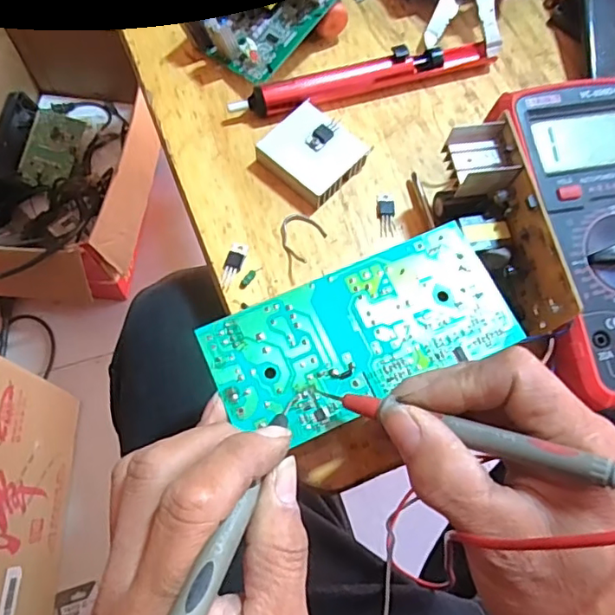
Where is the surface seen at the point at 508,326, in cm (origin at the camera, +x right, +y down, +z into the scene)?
(9.9, 0.9, 27.2)

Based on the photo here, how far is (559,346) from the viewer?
0.950ft

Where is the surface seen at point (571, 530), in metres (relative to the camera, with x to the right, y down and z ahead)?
(0.095, 0.080, 0.198)

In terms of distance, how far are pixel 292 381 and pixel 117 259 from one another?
1.942 feet

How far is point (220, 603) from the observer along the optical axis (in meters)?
0.195

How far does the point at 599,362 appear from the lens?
0.280 meters

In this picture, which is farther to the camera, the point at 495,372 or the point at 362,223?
the point at 362,223

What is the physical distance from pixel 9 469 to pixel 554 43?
66.2 cm

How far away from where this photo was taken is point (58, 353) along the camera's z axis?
0.865 m

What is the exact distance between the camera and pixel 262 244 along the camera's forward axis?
0.334 metres

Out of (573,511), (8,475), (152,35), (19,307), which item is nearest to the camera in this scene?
(573,511)

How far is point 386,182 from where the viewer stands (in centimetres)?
35.1

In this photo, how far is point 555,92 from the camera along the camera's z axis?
0.311m

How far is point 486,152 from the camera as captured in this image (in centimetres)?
30.4

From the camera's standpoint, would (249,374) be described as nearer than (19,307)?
Yes

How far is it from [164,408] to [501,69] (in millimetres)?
323

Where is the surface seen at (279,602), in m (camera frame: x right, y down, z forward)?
(-0.010, 0.103, 0.193)

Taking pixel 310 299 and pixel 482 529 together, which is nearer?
pixel 482 529

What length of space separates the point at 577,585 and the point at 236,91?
1.098ft

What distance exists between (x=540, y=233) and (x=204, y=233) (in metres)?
0.189

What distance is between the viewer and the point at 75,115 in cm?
93.6

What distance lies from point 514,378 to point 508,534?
2.21 inches

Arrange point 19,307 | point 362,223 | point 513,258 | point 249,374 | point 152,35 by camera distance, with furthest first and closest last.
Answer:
point 19,307 → point 152,35 → point 362,223 → point 513,258 → point 249,374
